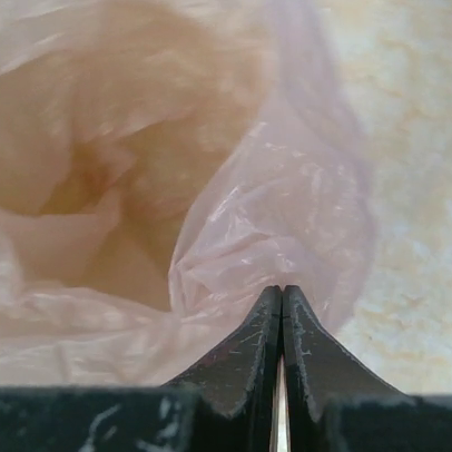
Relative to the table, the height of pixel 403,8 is 0 mm.
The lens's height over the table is 488 mm.
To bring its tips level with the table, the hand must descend 339 mm.
